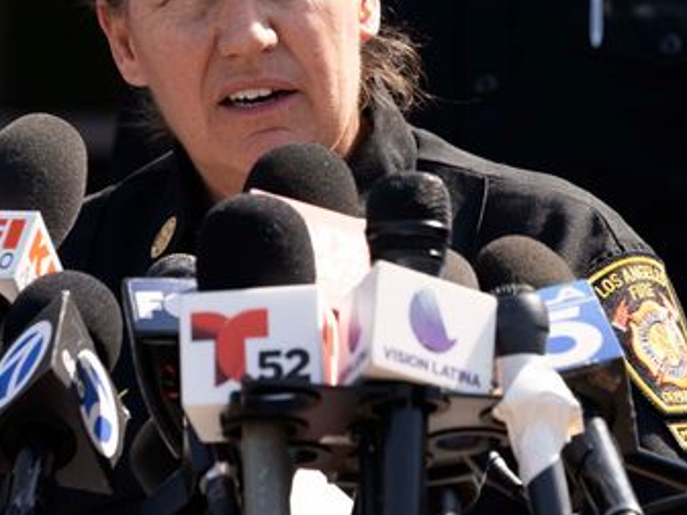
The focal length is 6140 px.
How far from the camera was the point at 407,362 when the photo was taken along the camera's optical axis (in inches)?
184

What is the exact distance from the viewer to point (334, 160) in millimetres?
5449

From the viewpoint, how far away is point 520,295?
16.1 feet

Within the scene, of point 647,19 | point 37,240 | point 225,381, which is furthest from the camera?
point 647,19

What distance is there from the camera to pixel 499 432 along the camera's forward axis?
488 centimetres

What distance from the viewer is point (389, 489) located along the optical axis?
184 inches

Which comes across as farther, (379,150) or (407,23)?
(407,23)

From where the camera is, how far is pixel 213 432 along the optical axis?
15.8ft

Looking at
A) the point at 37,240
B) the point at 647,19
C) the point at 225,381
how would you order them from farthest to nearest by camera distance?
1. the point at 647,19
2. the point at 37,240
3. the point at 225,381

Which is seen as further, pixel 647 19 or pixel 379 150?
pixel 647 19

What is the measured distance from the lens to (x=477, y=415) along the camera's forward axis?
483 centimetres

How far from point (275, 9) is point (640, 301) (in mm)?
724

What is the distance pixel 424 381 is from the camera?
4689mm

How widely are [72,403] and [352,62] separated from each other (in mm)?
1428

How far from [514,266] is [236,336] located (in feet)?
1.64

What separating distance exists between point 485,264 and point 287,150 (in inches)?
10.5

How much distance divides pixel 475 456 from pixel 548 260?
1.07 ft

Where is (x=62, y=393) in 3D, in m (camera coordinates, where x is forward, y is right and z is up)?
(5.23, -0.24, -0.12)

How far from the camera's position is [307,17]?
6.51 metres

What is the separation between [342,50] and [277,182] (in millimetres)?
1226

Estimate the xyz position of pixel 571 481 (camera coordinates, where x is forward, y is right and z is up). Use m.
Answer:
(5.06, 0.19, -0.18)

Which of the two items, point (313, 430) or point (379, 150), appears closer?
point (313, 430)

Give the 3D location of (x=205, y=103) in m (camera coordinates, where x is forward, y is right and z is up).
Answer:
(6.64, -0.15, 0.17)
